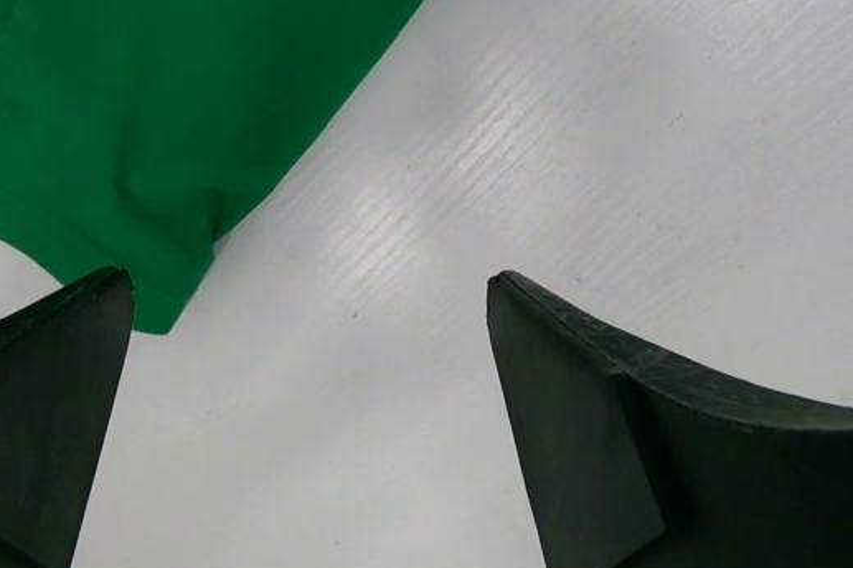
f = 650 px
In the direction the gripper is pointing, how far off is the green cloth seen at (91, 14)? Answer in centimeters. roughly 8.9cm
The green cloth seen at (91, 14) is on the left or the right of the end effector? left
